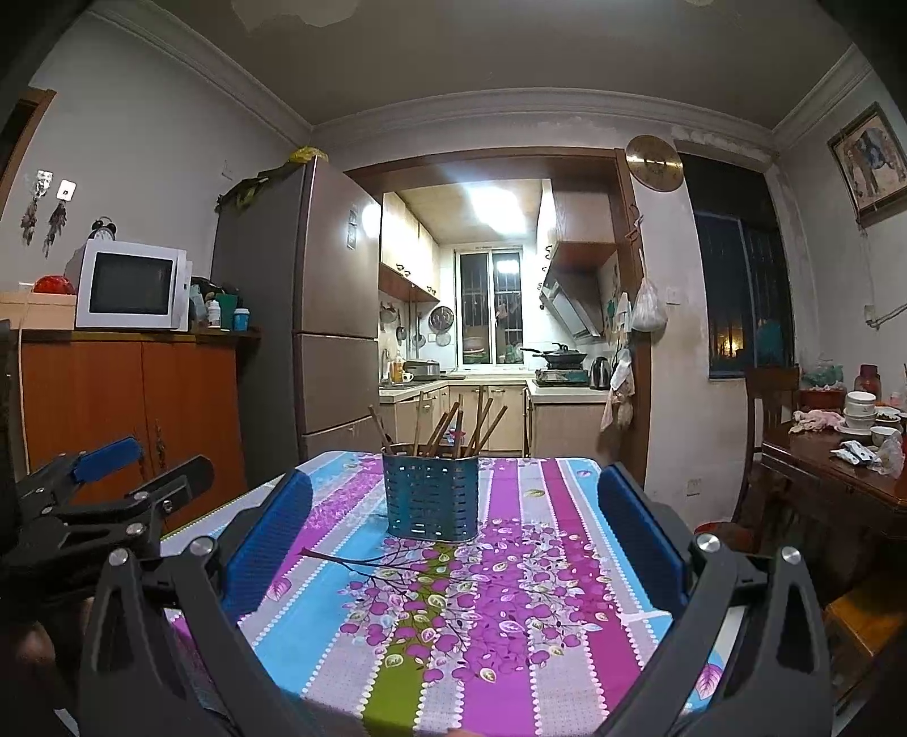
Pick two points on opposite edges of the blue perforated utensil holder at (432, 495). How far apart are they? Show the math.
True size ≈ 14.1 cm
Edge pixels: (386, 497), (478, 499)
Size in pixels = sqrt((478 - 386)^2 + (499 - 497)^2) = 92 px
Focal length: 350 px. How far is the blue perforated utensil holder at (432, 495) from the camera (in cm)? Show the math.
Depth = focal length * true size / size in pixels = 350 * 14.1 / 92 = 53.6 cm
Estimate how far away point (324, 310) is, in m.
1.211
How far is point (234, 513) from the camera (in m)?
0.529
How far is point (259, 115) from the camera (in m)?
1.305
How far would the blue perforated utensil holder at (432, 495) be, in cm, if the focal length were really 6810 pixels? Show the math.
Depth = focal length * true size / size in pixels = 6810 * 14.1 / 92 = 1043.7 cm
